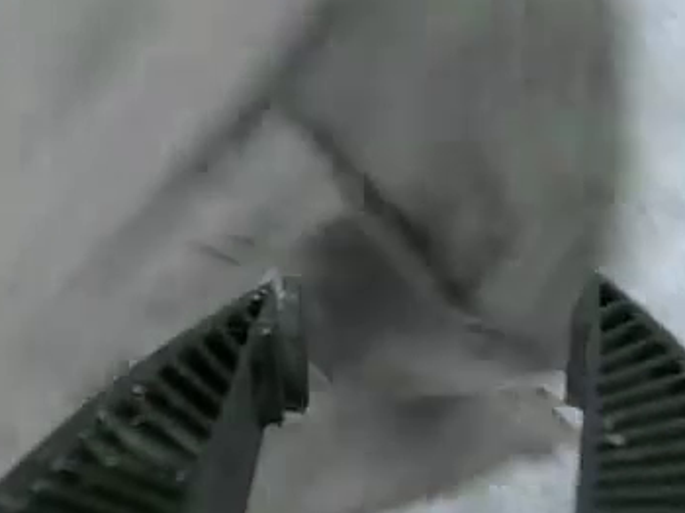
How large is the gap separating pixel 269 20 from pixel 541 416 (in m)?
0.118

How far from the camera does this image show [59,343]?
0.670ft

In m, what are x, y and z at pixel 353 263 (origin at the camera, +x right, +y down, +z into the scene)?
(0.003, 0.002, 0.212)

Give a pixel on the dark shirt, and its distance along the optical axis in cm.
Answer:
(32, 175), 19.7 cm

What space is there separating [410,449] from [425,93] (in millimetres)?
87

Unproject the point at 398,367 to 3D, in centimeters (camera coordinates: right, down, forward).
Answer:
(1.3, 2.7, 22.0)

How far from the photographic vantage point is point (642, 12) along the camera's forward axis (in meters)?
0.216

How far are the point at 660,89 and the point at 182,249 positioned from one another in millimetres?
124

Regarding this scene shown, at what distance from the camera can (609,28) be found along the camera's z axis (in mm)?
215

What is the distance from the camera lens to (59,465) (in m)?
0.092

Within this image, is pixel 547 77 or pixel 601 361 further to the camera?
pixel 547 77

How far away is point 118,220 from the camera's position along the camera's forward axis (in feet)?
0.661

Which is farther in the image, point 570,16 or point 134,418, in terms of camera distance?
point 570,16

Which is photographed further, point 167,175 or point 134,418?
point 167,175

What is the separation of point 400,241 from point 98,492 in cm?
13.2

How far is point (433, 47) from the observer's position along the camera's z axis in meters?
0.207

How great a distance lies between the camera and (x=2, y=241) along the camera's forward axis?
198mm

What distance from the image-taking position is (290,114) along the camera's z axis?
204 mm
